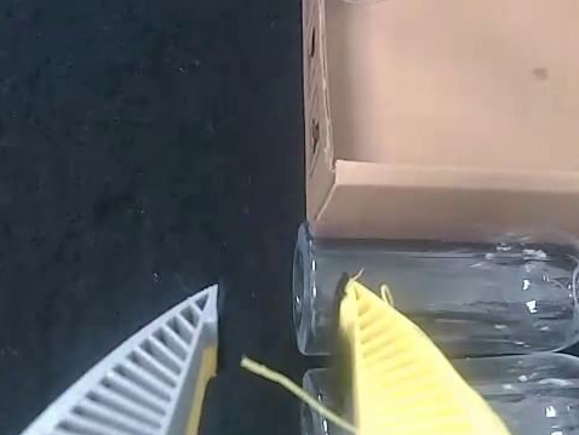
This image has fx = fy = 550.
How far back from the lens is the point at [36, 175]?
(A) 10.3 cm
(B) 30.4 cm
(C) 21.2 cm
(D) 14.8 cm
C
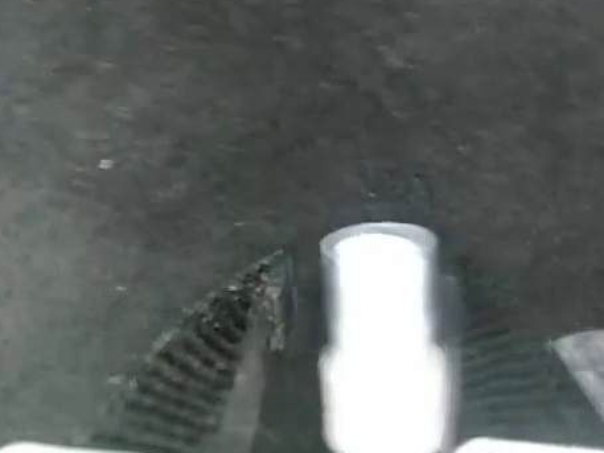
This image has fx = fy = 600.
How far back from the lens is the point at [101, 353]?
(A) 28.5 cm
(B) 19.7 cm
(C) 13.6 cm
C
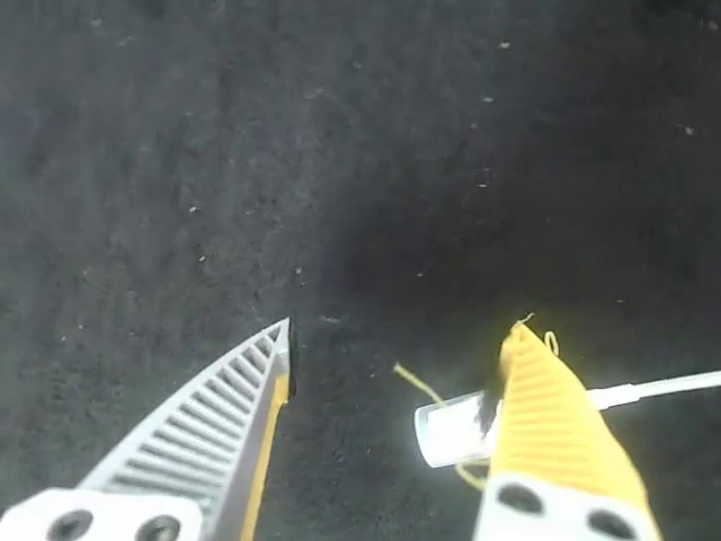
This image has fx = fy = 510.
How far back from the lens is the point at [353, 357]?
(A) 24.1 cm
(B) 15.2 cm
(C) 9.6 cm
B
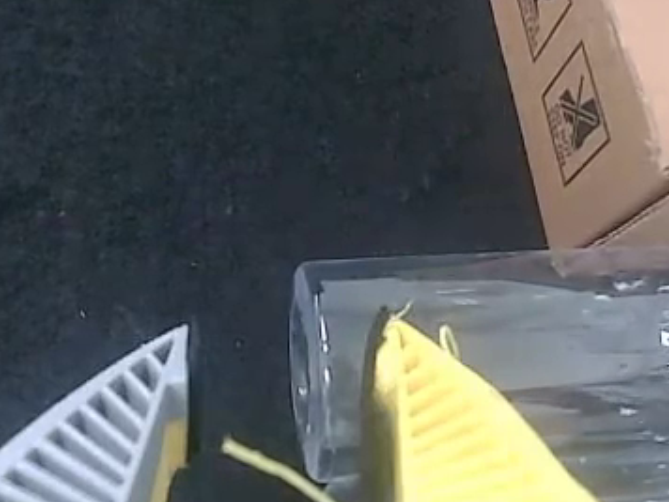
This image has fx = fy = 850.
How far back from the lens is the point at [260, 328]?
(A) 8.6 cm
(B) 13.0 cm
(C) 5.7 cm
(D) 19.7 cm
D
